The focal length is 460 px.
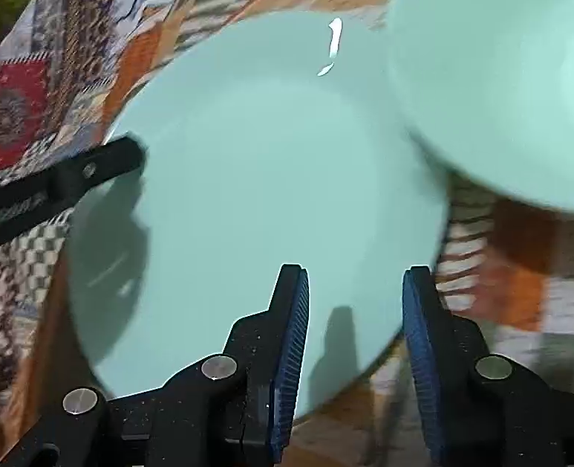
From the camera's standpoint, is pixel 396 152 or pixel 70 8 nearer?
pixel 396 152

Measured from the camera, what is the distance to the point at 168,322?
19.2cm

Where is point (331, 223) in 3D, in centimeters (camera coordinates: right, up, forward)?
(1.6, 0.4, 17.1)

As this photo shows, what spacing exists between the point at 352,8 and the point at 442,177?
5.13 inches

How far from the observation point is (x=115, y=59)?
645mm

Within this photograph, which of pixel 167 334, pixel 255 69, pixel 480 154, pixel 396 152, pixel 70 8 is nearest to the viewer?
pixel 480 154

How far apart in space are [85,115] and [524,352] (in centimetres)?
61.4

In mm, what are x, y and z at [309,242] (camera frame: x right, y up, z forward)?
(8, -3, 172)

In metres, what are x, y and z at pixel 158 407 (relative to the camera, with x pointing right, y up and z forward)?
(-0.022, -0.029, 0.072)

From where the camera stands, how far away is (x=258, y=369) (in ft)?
0.273

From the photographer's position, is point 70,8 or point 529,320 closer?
point 529,320

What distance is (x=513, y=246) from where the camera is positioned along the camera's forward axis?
13.3cm

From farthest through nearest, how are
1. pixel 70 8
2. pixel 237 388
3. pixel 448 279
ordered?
1. pixel 70 8
2. pixel 448 279
3. pixel 237 388

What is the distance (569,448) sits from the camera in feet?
0.199

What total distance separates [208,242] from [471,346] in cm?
13.7

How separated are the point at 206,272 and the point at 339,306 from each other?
6.4 centimetres

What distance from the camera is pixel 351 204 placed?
0.553ft

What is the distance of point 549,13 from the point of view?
145 millimetres

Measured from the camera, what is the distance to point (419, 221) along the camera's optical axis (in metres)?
0.151

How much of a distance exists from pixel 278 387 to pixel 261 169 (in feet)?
0.433

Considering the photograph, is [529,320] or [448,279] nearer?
[529,320]

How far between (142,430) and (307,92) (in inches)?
6.46

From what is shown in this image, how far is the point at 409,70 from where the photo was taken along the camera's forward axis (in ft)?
0.432
